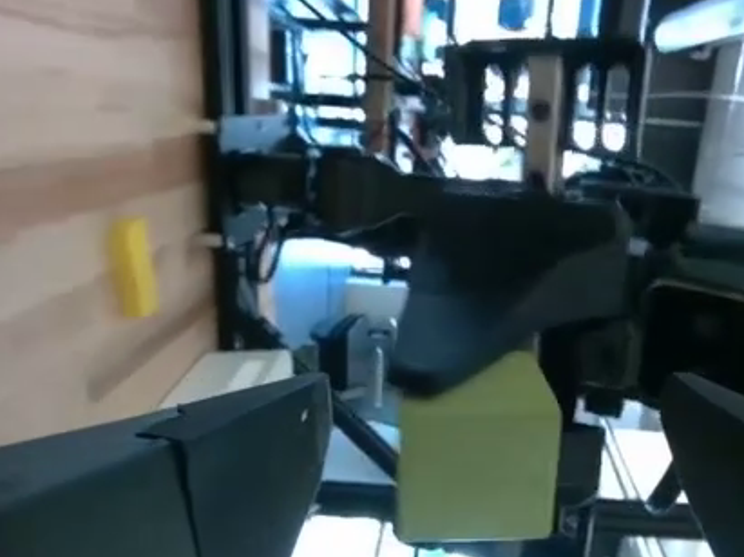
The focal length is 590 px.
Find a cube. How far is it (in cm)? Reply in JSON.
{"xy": [478, 449], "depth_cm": 11.2}
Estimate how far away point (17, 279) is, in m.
0.326
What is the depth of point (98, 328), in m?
0.406
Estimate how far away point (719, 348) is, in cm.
17.9
